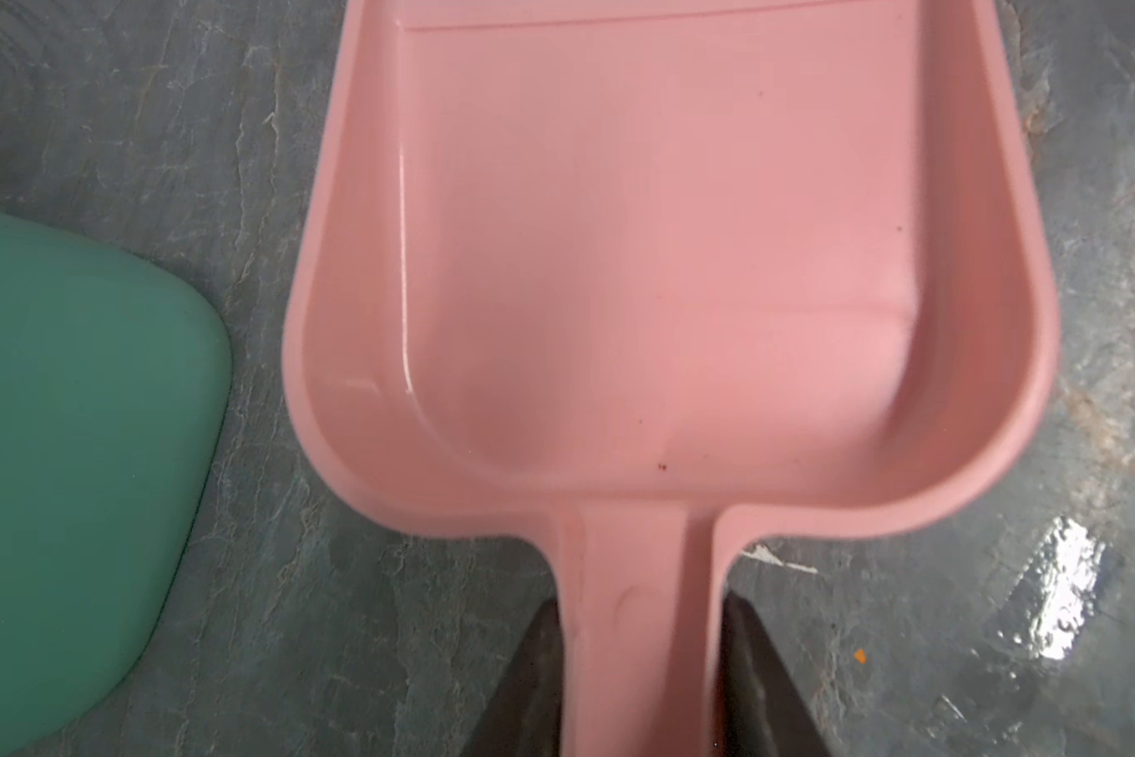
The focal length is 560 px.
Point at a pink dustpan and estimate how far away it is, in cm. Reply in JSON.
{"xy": [666, 210], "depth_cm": 13.3}
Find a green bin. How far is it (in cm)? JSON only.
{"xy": [8, 472], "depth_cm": 17.6}
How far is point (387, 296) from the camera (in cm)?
13.0
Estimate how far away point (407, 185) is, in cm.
13.8
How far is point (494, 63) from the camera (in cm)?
14.1
